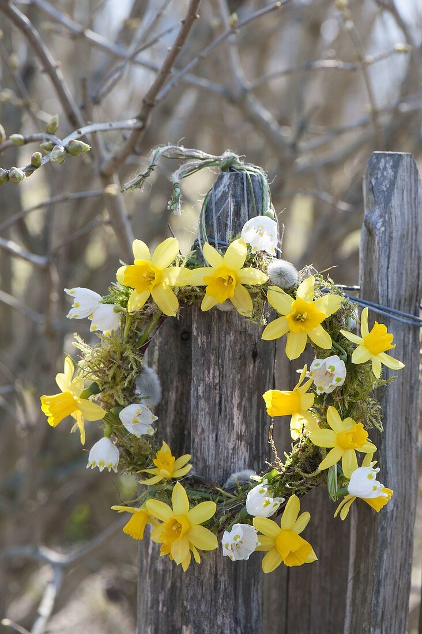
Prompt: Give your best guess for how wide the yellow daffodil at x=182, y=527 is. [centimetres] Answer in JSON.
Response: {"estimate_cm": 5.7}

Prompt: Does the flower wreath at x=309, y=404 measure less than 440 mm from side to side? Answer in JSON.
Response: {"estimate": true}

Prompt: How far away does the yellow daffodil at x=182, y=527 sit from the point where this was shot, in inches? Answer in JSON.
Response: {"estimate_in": 23.2}

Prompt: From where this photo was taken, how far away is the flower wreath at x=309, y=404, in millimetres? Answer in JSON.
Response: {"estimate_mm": 586}

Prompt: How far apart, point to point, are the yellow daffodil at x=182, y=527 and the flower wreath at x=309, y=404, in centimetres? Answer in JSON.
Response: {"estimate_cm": 12.3}

